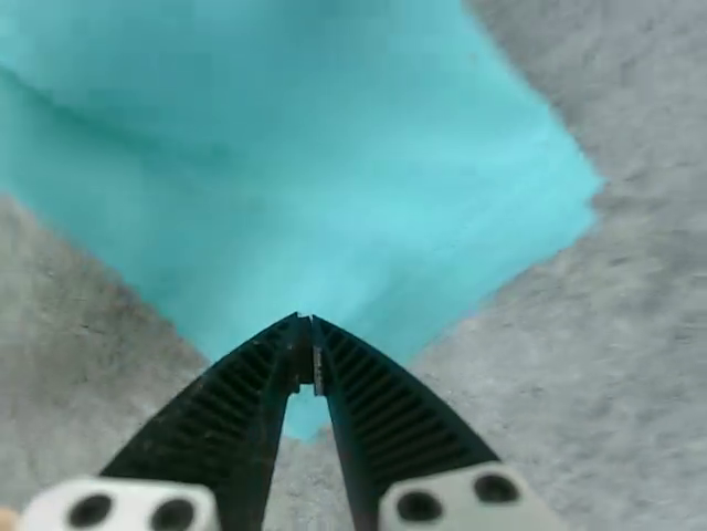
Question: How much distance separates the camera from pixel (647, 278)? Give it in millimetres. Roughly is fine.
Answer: 187

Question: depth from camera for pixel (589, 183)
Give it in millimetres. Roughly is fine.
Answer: 172

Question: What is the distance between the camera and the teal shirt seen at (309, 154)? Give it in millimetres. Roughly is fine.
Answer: 171

